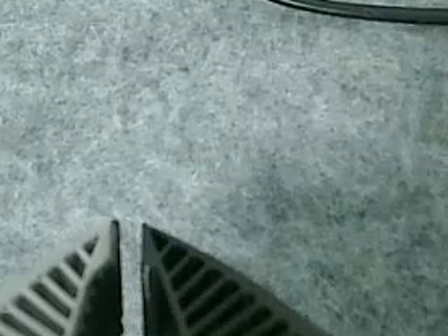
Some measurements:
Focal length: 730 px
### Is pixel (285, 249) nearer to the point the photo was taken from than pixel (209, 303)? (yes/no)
no

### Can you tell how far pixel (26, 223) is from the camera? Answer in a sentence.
It's about 19.4 centimeters away.

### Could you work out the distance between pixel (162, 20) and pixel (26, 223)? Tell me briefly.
About 6.8 centimeters.

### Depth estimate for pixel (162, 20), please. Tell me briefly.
Around 20.5 centimeters.

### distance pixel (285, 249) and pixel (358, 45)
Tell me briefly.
Best guess: 5.8 centimeters.

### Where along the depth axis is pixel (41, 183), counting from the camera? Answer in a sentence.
That's 19.6 centimeters.

